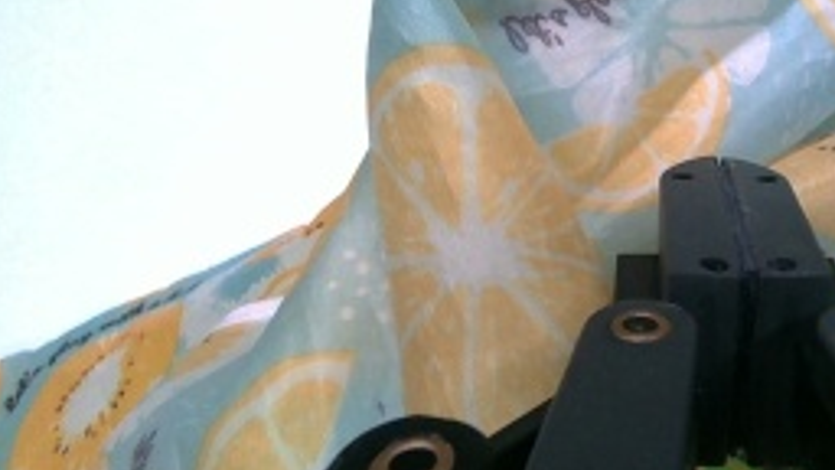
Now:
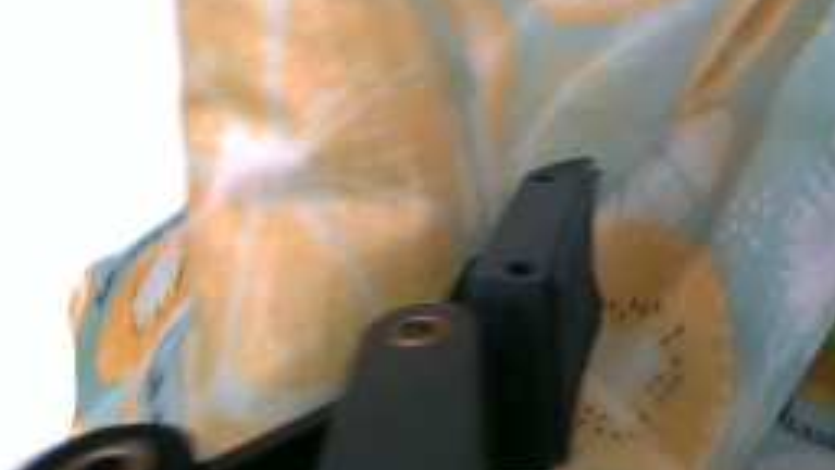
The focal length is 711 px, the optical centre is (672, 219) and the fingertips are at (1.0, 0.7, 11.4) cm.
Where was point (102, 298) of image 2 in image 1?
[13, 404]
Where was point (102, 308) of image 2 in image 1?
[14, 415]
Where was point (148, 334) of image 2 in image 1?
[76, 454]
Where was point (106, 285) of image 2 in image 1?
[18, 389]
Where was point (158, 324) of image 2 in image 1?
[93, 443]
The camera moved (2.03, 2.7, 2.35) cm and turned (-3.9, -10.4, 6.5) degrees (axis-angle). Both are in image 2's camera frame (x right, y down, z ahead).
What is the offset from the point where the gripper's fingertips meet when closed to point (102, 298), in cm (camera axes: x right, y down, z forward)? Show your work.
Same point in image 1: (13, 404)
Lens distortion: small
Corrected for the turn = (13, 404) rotated by (3.9, 10.4, -6.5) degrees = (246, 389)
Parallax in x = 246 - 102 = 144 px
Pixels from centre = 246 - 672 = -426 px
Depth = (focal length * move right - pixels from centre * move ahead) / parallax = (711 * 2.03 - (-426) * 2.35) / 144 = (1443.33 - (-1001.1)) / 144 = 2444.43 / 144 = 17.0 cm
Right of the camera ~ -13.8 cm
Down from the camera ~ 1.9 cm
Offset = (right, down, depth) - fingertips = (-13.8, 1.9, 17.0) - (1.0, 0.7, 11.4) = (-14.8, 1.2, 5.6) cm
Between the fingers? no
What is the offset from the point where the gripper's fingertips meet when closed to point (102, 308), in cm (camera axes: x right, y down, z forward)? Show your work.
Same point in image 1: (14, 415)
Lens distortion: small
Corrected for the turn = (14, 415) rotated by (3.9, 10.4, -6.5) degrees = (248, 398)
Parallax in x = 248 - 102 = 146 px
Pixels from centre = 248 - 672 = -424 px
Depth = (focal length * move right - pixels from centre * move ahead) / parallax = (711 * 2.03 - (-424) * 2.35) / 146 = (1443.33 - (-996.4)) / 146 = 2439.73 / 146 = 16.7 cm
Right of the camera = (x - centre x) * depth / focal length = (102 - 672) * 16.7 / 711 = -13.4 cm
Down from the camera = (y - centre y) * depth / focal length = (308 - 219) * 16.7 / 711 = 2.1 cm
Offset = (right, down, depth) - fingertips = (-13.4, 2.1, 16.7) - (1.0, 0.7, 11.4) = (-14.4, 1.4, 5.3) cm
Between the fingers? no
